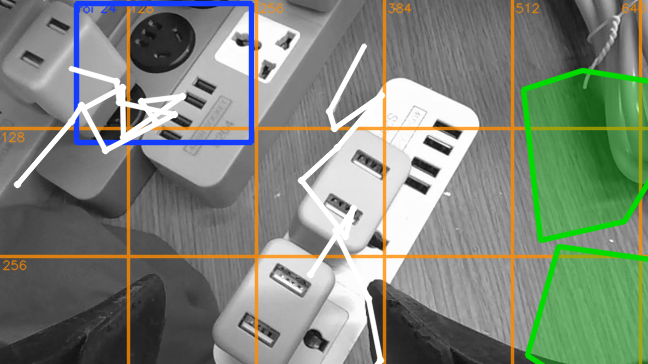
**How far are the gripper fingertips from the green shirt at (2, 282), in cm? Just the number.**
13.1

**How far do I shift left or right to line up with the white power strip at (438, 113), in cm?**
right 7.9

